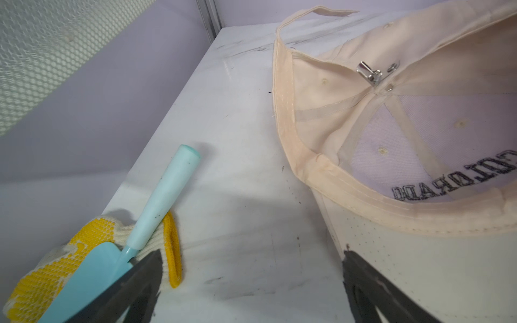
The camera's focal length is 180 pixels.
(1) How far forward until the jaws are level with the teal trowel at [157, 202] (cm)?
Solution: 7.2 cm.
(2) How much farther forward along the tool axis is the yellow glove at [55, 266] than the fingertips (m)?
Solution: 0.050 m.
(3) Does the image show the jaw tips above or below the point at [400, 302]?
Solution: Above.
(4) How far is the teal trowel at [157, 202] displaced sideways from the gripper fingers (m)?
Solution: 0.091 m left.
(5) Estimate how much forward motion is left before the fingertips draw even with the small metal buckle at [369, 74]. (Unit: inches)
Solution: 4.3 in.
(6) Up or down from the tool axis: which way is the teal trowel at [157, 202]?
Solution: Down.
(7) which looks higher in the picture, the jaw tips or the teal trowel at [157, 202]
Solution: The teal trowel at [157, 202].
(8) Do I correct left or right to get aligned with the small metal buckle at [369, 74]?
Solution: Right.
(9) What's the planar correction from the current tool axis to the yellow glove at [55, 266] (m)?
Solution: 0.191 m left, then 0.076 m down.
